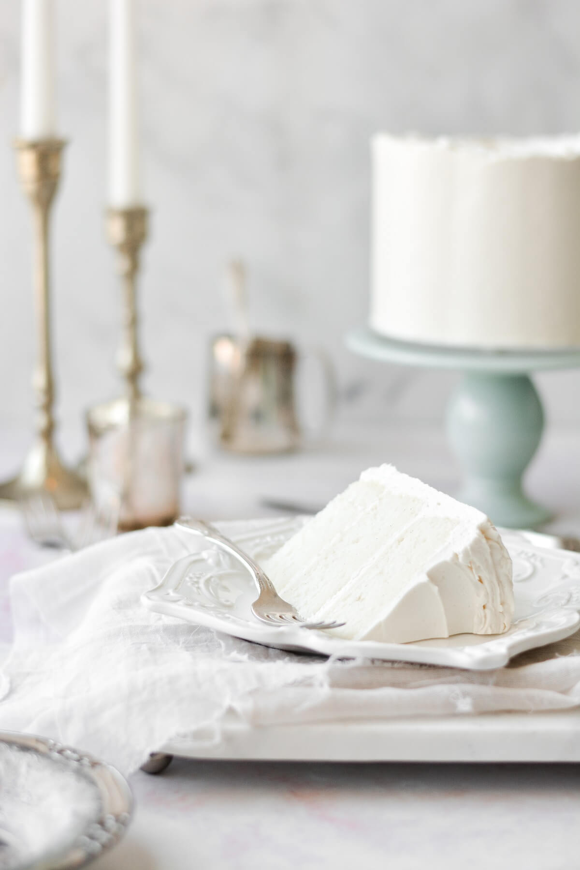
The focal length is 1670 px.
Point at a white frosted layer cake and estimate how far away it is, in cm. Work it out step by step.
Position in the image: (397, 563)
Edges: (277, 552), (510, 575)
Span in pixels = √((510 − 277)² + (575 − 552)²) = 234 px
True span ≈ 10.8 cm
Distance = focal length × true span / span in pixels = 1670 × 10.8 / 234 = 77.1 cm
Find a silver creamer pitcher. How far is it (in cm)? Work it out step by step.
Position in the image: (263, 395)
Edges: (210, 352), (318, 437)
Span in pixels = √((318 − 210)² + (437 − 352)²) = 137 px
True span ≈ 10.3 cm
Distance = focal length × true span / span in pixels = 1670 × 10.3 / 137 = 125.6 cm
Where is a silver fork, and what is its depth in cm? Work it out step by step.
Position in the image: (268, 591)
Edges: (181, 517), (324, 628)
Span in pixels = √((324 − 181)² + (628 − 517)²) = 181 px
True span ≈ 8.4 cm
Distance = focal length × true span / span in pixels = 1670 × 8.4 / 181 = 77.5 cm
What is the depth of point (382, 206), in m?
1.065
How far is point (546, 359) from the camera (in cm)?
100.5
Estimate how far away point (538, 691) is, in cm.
72.0
